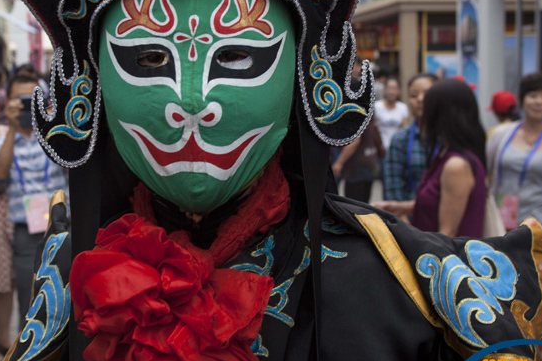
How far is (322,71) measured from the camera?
1.48 m

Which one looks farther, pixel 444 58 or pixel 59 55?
pixel 444 58

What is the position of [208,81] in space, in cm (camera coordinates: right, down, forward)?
(-12, -20, 129)

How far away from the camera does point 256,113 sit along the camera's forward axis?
133cm

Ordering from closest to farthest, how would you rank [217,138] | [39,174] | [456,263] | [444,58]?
1. [217,138]
2. [456,263]
3. [39,174]
4. [444,58]

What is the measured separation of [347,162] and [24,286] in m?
3.13

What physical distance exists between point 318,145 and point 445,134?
2.22 meters

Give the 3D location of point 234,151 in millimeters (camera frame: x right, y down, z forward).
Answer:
(-74, -59, 1330)

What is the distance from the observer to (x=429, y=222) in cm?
362

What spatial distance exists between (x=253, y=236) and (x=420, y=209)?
7.33ft

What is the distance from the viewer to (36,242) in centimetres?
388

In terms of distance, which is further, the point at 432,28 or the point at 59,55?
the point at 432,28

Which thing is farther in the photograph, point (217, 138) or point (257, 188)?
point (257, 188)

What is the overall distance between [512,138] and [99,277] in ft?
13.5

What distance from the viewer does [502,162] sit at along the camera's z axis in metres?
4.81

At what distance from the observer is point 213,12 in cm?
131

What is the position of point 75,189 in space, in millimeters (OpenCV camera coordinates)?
(-460, 22, 1531)

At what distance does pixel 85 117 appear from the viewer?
149 centimetres

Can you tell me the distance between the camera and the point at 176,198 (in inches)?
54.2

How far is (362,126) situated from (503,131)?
12.3 feet

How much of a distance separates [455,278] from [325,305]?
0.29 meters

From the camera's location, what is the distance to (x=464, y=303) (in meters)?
1.48

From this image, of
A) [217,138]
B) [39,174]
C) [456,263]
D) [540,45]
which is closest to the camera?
[217,138]
